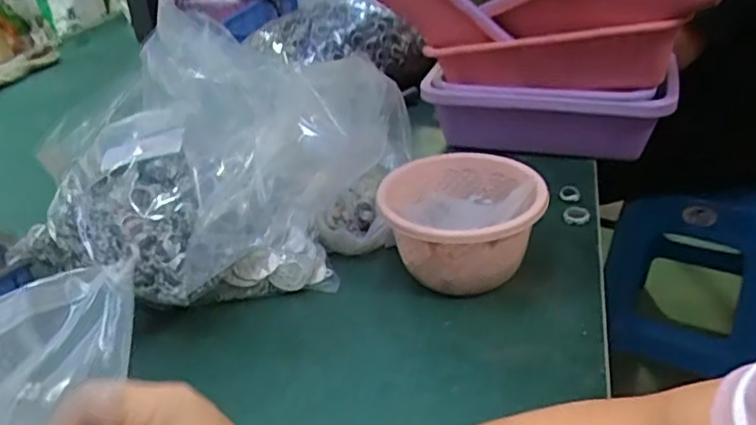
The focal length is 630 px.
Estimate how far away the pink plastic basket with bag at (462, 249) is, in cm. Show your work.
Endpoints: (376, 203), (549, 203)
True span ≈ 15.6 cm
Span in the image = 549 − 376 = 173 px
Depth = focal length × true span ÷ span in the image = 630 × 15.6 ÷ 173 = 56.8 cm
